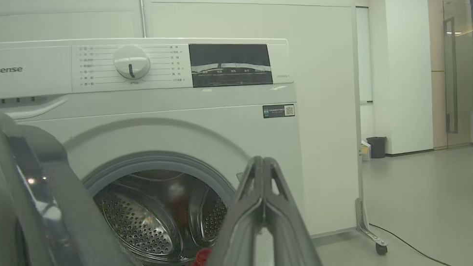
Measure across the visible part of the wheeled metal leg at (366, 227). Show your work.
Actual size ≈ 23.5 cm
Endpoints: (355, 208), (381, 254)
Apparent size = √((381 - 355)² + (254 - 208)²) = 53 px
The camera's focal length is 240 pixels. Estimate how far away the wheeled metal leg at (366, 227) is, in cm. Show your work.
Distance from the camera = focal length × actual size / apparent size = 240 × 23.5 / 53 = 106.4 cm
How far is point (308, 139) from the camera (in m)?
1.102
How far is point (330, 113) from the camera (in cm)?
111.2
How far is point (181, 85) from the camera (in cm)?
39.9
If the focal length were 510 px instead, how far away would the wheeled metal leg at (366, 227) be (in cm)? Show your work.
Distance from the camera = focal length × actual size / apparent size = 510 × 23.5 / 53 = 226.1 cm
